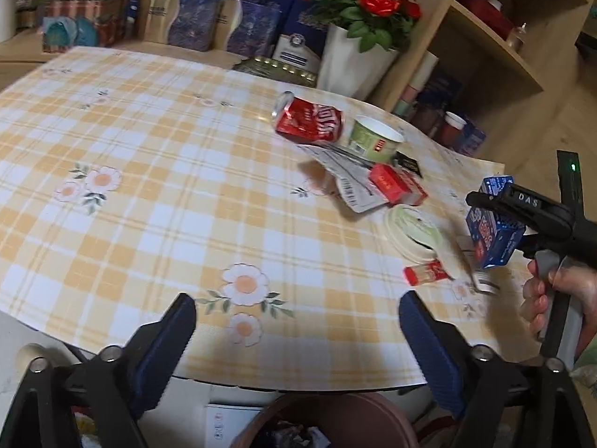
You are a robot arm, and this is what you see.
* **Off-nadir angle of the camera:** 48 deg
